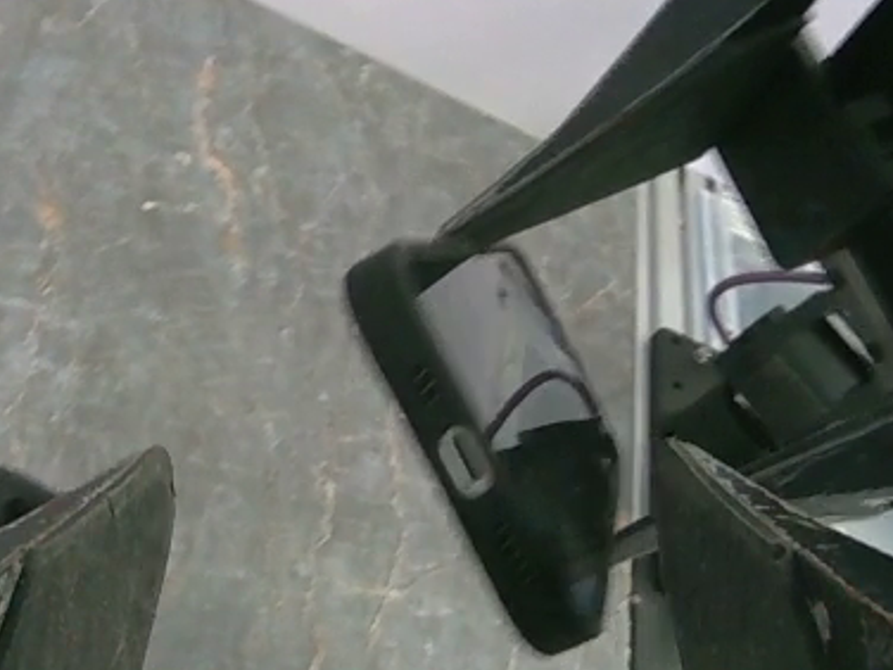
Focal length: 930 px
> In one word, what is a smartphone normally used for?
Communication
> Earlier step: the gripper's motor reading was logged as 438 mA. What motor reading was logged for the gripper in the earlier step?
The logged motor reading was 438 mA.
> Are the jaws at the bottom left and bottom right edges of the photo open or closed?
The jaws are open, with a wide gap between them.
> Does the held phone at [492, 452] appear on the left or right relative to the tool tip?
Right
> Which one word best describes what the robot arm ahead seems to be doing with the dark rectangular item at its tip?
Holding
